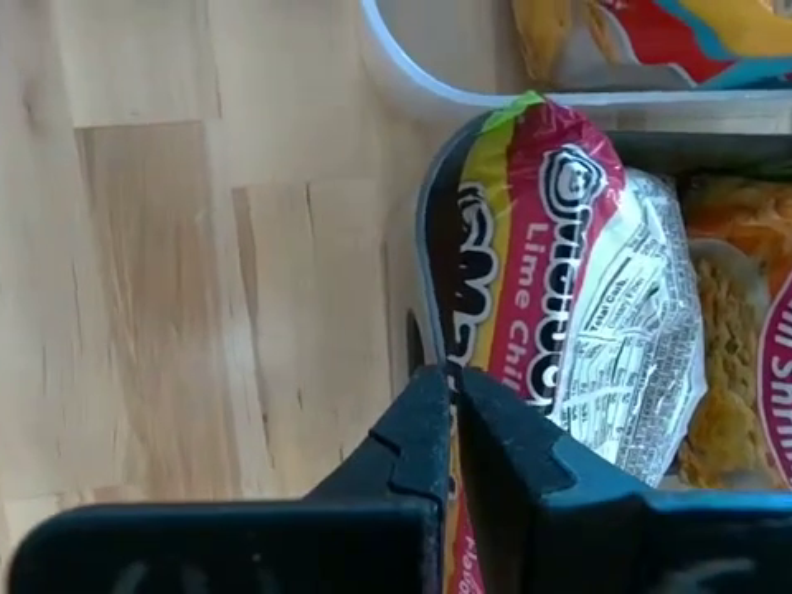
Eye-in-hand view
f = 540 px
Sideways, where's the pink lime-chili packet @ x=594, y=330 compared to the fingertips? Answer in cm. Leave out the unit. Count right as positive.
2.8

